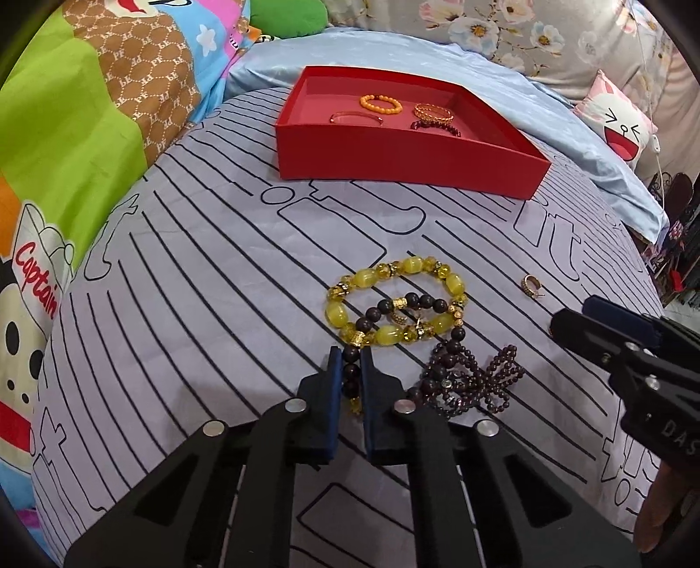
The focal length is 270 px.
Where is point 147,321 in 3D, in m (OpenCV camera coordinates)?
(-0.120, 0.022, 0.126)

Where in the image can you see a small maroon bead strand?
(475, 379)

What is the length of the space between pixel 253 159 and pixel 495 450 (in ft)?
0.844

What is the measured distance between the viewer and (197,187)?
0.622 feet

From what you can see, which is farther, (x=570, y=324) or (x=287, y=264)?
(x=287, y=264)

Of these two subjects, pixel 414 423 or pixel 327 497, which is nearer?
pixel 414 423

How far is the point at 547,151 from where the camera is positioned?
0.326m

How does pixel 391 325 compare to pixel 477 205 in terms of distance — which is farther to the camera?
pixel 477 205

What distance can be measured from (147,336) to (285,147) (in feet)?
0.509

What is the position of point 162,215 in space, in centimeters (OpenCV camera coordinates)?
(-14.8, -5.5, 17.0)

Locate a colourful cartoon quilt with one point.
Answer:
[66, 131]

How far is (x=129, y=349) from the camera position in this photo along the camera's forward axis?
4.52 inches

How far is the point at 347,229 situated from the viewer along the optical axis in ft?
0.571

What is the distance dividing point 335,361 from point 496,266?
0.437 feet

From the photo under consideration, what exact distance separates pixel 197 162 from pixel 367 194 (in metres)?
0.168

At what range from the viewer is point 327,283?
0.152 metres

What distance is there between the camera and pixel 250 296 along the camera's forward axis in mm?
142

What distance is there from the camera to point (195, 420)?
0.339 ft

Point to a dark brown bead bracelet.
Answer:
(411, 303)

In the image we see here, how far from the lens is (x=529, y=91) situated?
0.592 metres
